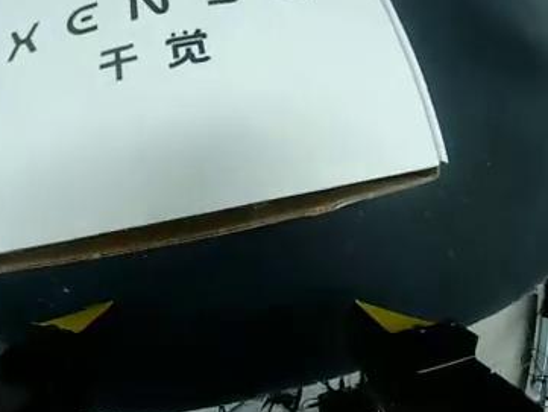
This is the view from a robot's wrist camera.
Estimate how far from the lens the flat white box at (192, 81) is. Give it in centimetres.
9.5 centimetres

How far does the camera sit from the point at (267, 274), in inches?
5.4 inches

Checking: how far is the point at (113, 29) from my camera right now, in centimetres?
9.1 centimetres

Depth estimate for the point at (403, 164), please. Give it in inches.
4.2 inches

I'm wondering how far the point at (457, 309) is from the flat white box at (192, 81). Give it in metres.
0.178 metres

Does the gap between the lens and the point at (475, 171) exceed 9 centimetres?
yes

